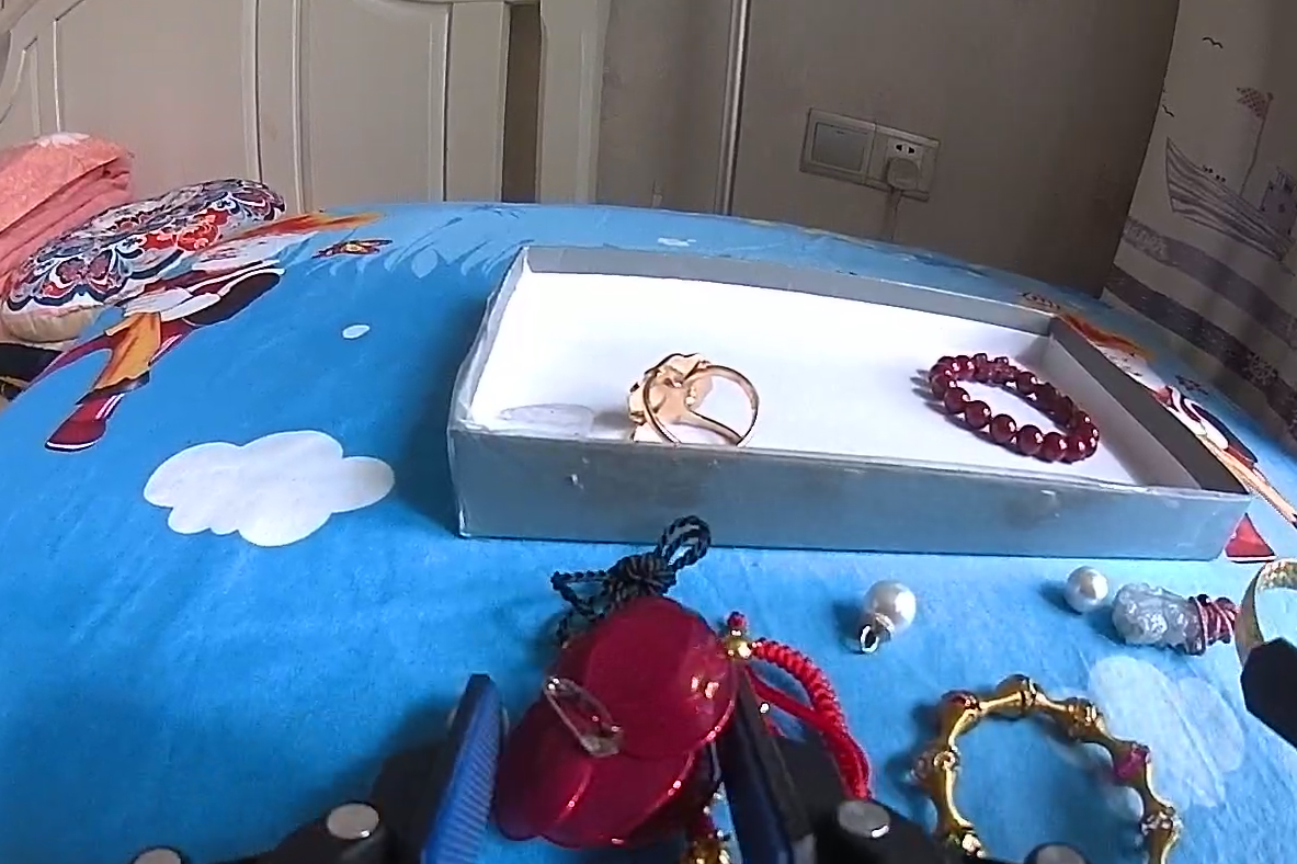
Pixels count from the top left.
**Where is the red disc pendant at (639,694) relative to the blue cartoon cloth at (91,655) in the image, left or right?
[1] right [2] left**
[1] right

**In this gripper camera view, is the red disc pendant at (639,694) narrow enough to fit between fingers that open to 1 centimeter?
[1] Yes [2] No**
[2] No

